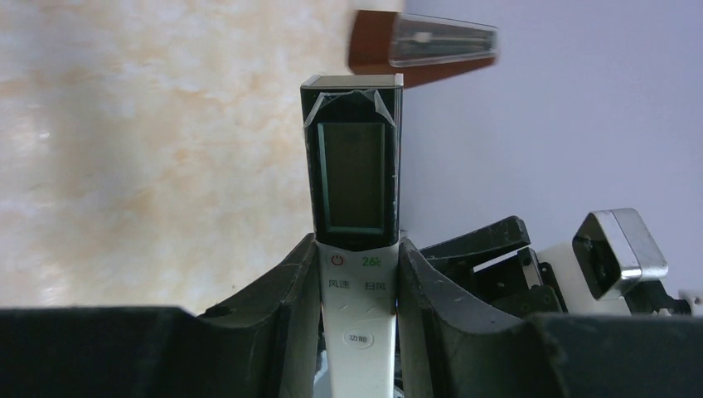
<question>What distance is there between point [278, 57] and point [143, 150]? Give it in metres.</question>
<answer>0.184</answer>
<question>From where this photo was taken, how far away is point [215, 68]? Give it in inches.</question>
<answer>12.3</answer>
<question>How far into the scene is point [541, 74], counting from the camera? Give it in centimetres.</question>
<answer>67.0</answer>
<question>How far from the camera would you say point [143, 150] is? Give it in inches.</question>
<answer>10.4</answer>
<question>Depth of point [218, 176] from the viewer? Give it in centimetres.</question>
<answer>33.1</answer>
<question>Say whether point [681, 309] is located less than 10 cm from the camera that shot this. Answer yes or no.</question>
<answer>No.</answer>
